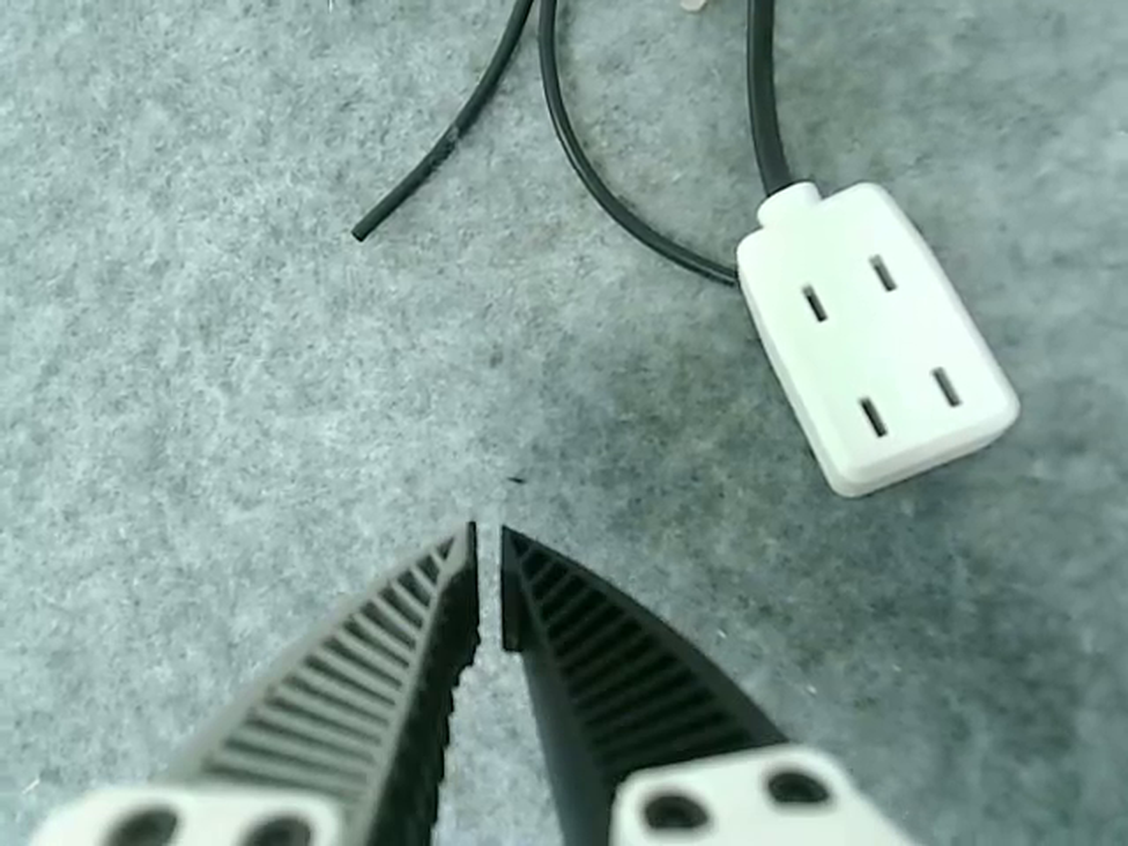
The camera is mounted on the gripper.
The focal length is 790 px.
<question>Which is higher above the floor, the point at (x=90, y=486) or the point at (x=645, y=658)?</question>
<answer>It's the point at (x=645, y=658).</answer>
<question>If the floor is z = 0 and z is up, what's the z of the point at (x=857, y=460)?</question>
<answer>It's 0.9 inches up.</answer>
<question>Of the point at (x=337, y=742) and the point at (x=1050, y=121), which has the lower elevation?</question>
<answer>The point at (x=1050, y=121) is lower.</answer>
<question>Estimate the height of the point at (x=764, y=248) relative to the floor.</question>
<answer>Its height is 0.7 inches.</answer>
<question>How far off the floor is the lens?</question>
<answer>The camera is at 6.3 inches.</answer>
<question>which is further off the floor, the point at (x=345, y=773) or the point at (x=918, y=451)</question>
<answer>The point at (x=345, y=773) is higher.</answer>
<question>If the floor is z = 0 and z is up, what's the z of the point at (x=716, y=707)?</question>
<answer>It's 2.7 inches up.</answer>
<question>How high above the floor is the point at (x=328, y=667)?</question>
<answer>Its height is 2.9 inches.</answer>
